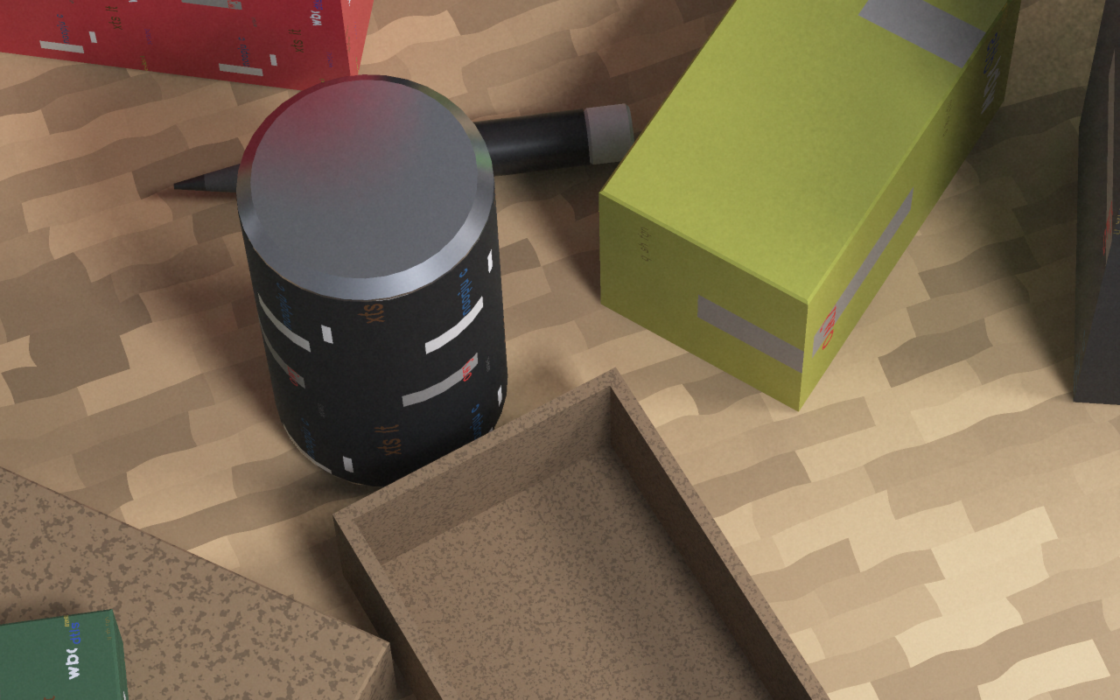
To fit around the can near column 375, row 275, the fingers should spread 2.6 inches.
